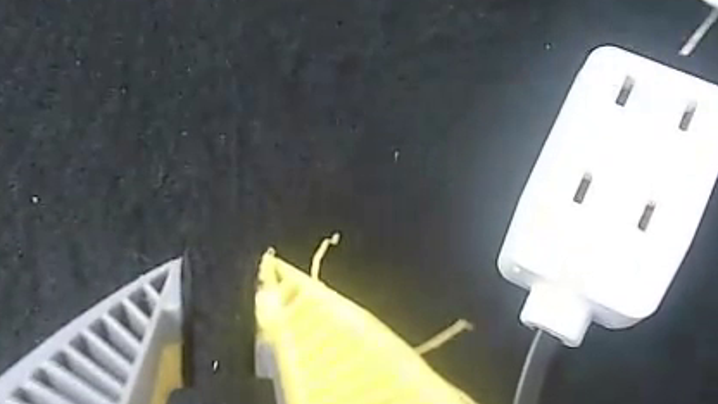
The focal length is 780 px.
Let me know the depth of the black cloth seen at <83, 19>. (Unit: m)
0.20
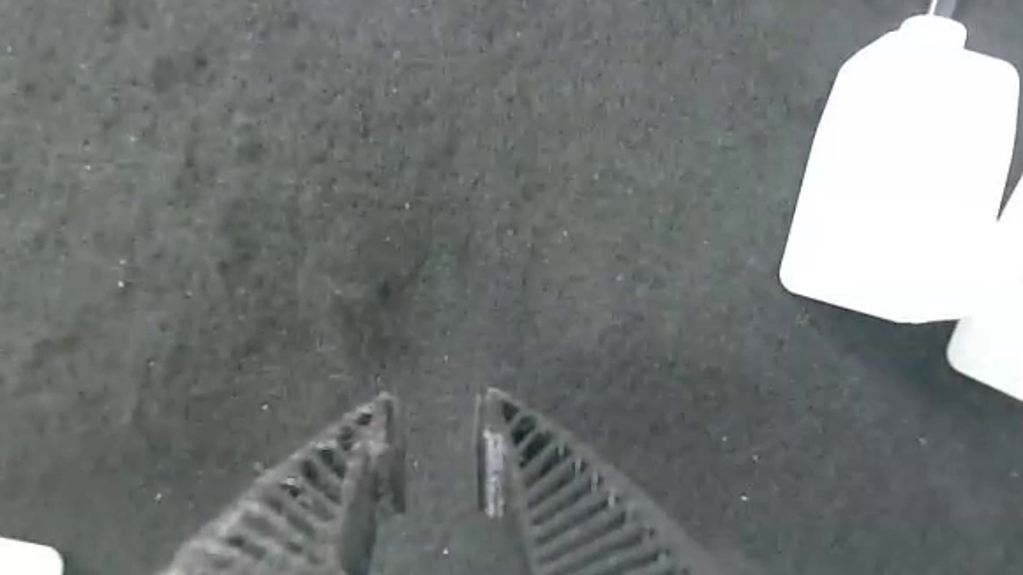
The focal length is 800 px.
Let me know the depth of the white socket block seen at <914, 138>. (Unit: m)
0.15
